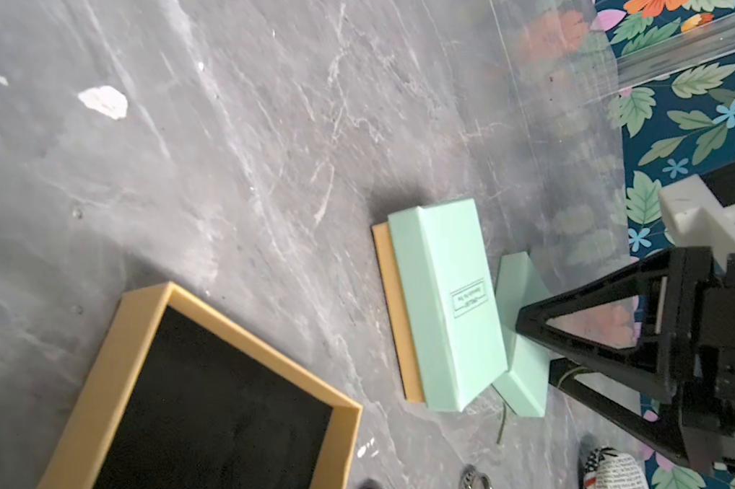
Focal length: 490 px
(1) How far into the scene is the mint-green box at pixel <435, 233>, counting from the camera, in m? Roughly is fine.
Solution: 0.20m or so.
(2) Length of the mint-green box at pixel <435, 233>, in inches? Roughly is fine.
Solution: Around 3in long.
